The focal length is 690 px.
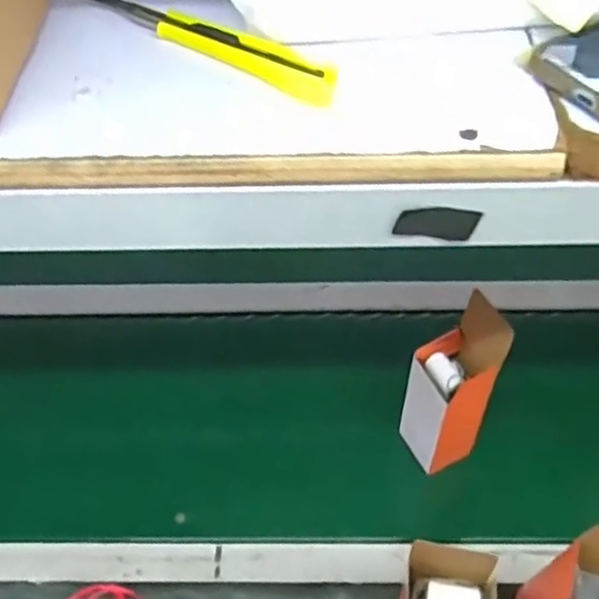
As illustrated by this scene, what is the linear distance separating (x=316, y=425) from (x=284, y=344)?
12.8 cm

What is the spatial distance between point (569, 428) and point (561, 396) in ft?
0.119

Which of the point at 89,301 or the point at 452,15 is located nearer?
the point at 452,15

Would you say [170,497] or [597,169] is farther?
[170,497]

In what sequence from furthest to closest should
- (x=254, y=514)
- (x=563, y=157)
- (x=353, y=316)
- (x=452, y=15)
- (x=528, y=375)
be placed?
1. (x=254, y=514)
2. (x=353, y=316)
3. (x=528, y=375)
4. (x=452, y=15)
5. (x=563, y=157)

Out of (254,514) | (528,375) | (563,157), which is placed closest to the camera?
(563,157)

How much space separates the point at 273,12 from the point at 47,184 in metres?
0.136

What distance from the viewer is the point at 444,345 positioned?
68.7cm

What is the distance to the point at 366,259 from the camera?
982mm

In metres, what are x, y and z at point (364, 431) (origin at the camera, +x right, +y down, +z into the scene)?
(0.091, 0.184, 0.963)

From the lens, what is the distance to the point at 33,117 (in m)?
0.322

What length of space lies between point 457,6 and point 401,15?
0.028 meters

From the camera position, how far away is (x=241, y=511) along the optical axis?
103.7cm

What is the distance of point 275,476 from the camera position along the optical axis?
3.287 ft

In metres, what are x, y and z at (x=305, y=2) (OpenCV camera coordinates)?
(0.003, -0.143, 0.335)

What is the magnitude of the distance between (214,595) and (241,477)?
0.323 m

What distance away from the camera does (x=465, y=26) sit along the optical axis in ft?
1.116

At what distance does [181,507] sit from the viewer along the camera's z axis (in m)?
1.039

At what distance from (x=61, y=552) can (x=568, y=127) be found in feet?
2.294

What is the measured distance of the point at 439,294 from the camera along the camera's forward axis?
2.965ft

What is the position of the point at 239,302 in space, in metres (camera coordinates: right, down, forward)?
(-0.082, 0.004, 0.939)

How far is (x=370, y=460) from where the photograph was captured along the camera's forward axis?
97.1cm

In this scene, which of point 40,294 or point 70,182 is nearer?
point 70,182
